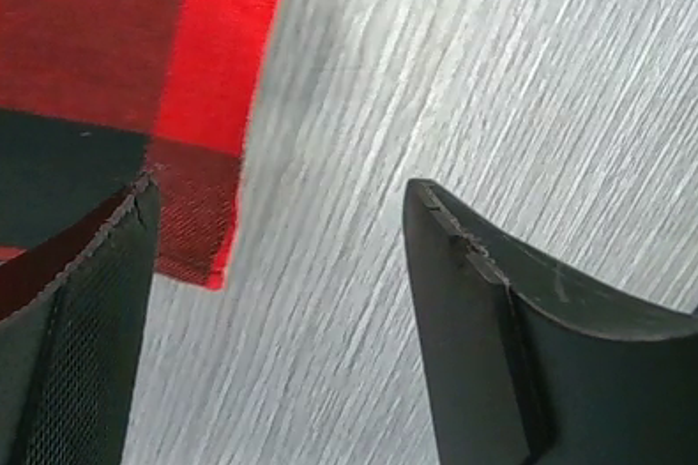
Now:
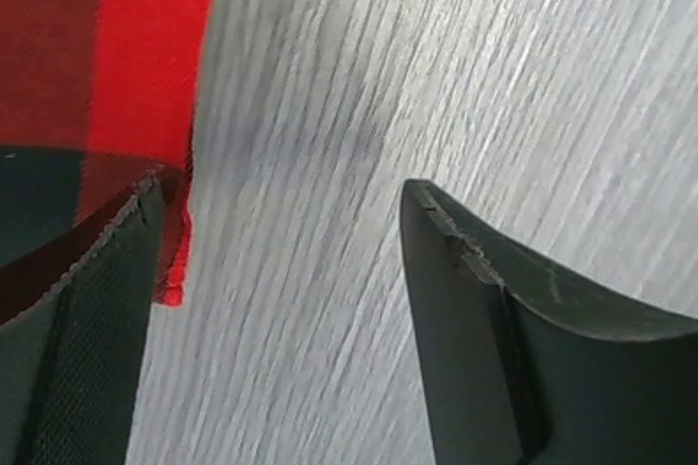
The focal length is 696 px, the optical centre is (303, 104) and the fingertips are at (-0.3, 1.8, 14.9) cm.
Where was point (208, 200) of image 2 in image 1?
[254, 179]
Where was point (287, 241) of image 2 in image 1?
[318, 222]
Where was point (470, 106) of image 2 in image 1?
[487, 107]
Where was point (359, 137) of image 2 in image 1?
[391, 128]
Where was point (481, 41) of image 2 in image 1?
[501, 49]
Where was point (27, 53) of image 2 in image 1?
[113, 39]
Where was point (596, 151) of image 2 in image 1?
[593, 152]
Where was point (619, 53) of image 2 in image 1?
[617, 66]
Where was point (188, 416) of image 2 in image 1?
[214, 384]
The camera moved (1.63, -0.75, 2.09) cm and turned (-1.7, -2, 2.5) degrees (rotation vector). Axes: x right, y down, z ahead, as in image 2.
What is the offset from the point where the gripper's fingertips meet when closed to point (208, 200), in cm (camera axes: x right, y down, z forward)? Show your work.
In image 1: (254, 179)
Lens distortion: small
With the camera's turn undone = (254, 179) rotated by (1.7, 2, -2.5) degrees = (281, 160)
Parallax in x = 281 - 208 = 73 px
Pixels from centre = 281 - 303 = -22 px
Depth = (focal length * move right - pixels from centre * move ahead) / parallax = (696 * 1.63 - (-22) * 2.09) / 73 = (1134.48 - (-45.98)) / 73 = 1180.46 / 73 = 16.2 cm
Right of the camera = (x - centre x) * depth / focal length = (208 - 303) * 16.2 / 696 = -2.2 cm
Down from the camera = (y - centre y) * depth / focal length = (200 - 104) * 16.2 / 696 = 2.2 cm
From the fingertips = (right, down, depth) - fingertips = (-2.2, 2.2, 16.2) - (-0.3, 1.8, 14.9) = (-1.9, 0.4, 1.3) cm
If I closed now, would that point be between the fingertips? maybe
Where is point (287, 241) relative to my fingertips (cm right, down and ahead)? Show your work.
In image 1: (318, 222)
Lens distortion: small
With the camera's turn undone = (318, 222) rotated by (1.7, 2, -2.5) degrees = (347, 200)
Parallax in x = 347 - 287 = 60 px
Pixels from centre = 347 - 303 = 44 px
Depth = (focal length * move right - pixels from centre * move ahead) / parallax = (696 * 1.63 - 44 * 2.09) / 60 = (1134.48 - 91.96) / 60 = 1042.52 / 60 = 17.4 cm
Right of the camera = (x - centre x) * depth / focal length = (287 - 303) * 17.4 / 696 = -0.4 cm
Down from the camera = (y - centre y) * depth / focal length = (241 - 104) * 17.4 / 696 = 3.4 cm
From the fingertips = (right, down, depth) - fingertips = (-0.4, 3.4, 17.4) - (-0.3, 1.8, 14.9) = (-0.1, 1.6, 2.5) cm
If I closed now, would that point be between the fingertips? no
